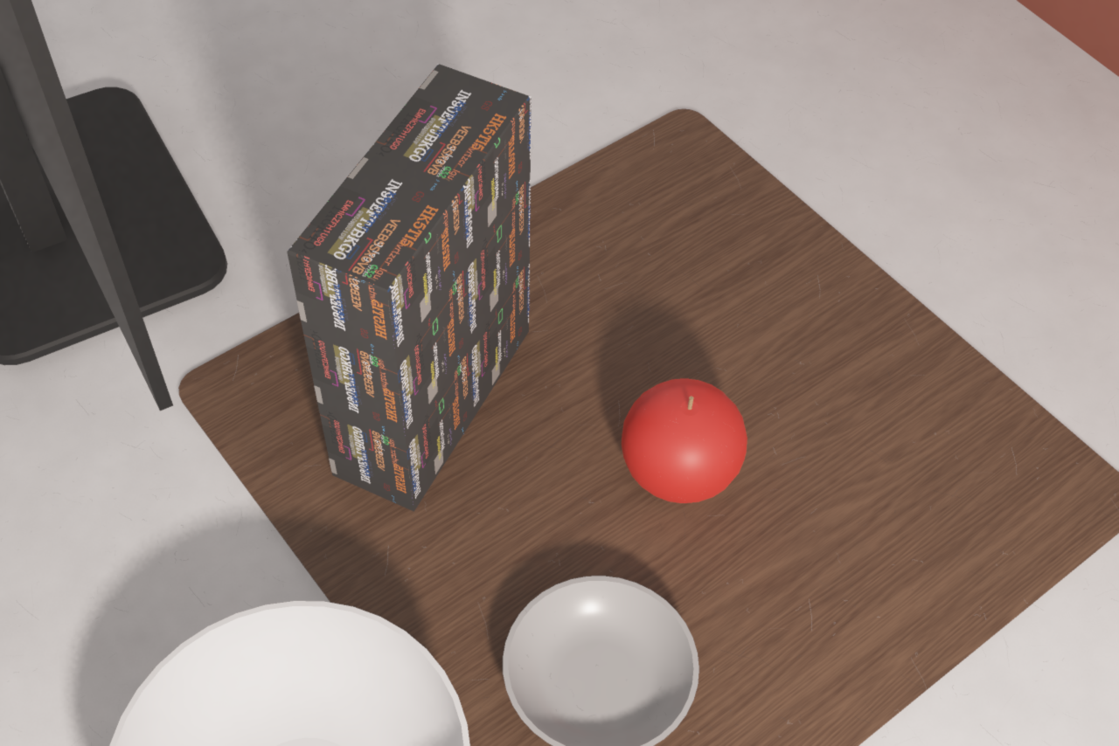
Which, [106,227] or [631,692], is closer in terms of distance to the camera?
[106,227]

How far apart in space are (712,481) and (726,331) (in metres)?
0.15

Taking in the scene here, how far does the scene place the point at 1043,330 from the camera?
94.3 cm

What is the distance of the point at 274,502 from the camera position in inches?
33.35

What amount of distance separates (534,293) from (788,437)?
0.652 feet

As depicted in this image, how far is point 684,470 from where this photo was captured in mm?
805

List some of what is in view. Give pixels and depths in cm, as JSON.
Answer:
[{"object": "box", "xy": [419, 282], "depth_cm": 70.9}]

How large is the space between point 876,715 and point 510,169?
1.199ft

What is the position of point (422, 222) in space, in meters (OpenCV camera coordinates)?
(-0.069, -0.076, 0.703)

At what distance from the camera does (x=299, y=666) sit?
764mm

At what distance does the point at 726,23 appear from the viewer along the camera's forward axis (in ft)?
3.68

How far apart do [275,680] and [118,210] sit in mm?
384

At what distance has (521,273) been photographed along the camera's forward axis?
0.86 m

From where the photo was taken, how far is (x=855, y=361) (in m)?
0.92

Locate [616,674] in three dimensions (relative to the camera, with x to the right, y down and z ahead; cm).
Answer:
(3.2, 16.9, 78.2)

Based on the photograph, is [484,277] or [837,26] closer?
[484,277]

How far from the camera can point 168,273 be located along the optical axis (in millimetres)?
941

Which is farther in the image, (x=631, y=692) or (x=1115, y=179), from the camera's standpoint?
(x=1115, y=179)
